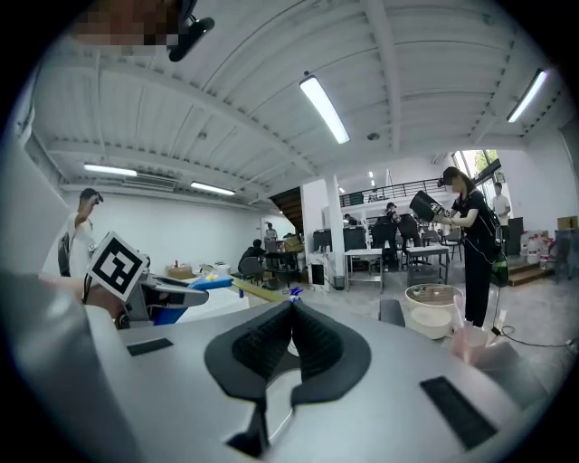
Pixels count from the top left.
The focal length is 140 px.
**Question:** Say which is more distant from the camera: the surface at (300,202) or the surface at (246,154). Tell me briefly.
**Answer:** The surface at (300,202) is further.

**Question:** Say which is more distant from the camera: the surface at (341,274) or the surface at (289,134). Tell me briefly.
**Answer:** The surface at (341,274) is further.

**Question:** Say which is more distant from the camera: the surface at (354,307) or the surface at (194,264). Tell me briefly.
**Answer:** The surface at (194,264) is further.

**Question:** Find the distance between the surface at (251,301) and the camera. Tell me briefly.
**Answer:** Approximately 9 feet.

